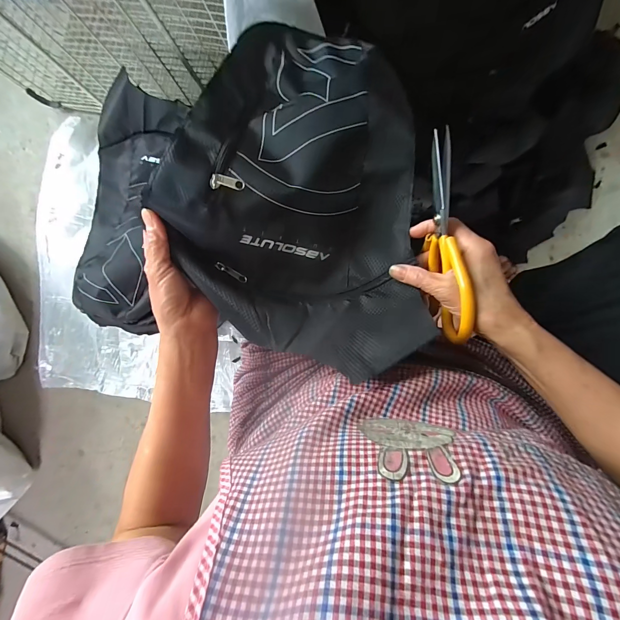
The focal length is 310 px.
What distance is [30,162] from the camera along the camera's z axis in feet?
2.959

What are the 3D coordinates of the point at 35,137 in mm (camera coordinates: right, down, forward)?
(-786, -493, 892)

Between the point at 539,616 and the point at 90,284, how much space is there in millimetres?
639

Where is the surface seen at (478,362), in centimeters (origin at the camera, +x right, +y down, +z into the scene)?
(18.0, 5.6, 33.2)

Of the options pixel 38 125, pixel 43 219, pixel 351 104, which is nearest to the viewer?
pixel 351 104

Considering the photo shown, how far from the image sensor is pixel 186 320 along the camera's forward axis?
0.965 feet

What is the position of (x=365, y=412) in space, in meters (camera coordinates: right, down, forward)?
(0.043, 0.080, 0.244)

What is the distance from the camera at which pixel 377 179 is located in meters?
0.337

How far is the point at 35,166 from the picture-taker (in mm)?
909

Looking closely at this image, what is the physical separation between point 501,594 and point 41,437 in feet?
3.797

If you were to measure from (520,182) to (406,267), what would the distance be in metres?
0.528

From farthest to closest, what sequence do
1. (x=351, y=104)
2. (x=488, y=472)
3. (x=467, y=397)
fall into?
(x=351, y=104)
(x=467, y=397)
(x=488, y=472)

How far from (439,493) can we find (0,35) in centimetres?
118.9

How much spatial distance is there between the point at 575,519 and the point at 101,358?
982 millimetres

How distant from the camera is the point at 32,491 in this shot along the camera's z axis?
2.825 ft

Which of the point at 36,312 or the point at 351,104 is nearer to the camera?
the point at 351,104

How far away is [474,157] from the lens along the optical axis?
2.087 ft

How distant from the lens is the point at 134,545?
0.243m

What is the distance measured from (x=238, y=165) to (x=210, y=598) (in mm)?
310

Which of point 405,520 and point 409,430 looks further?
point 409,430

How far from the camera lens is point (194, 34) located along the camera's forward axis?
1.881ft

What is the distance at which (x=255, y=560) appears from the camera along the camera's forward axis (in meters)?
0.158
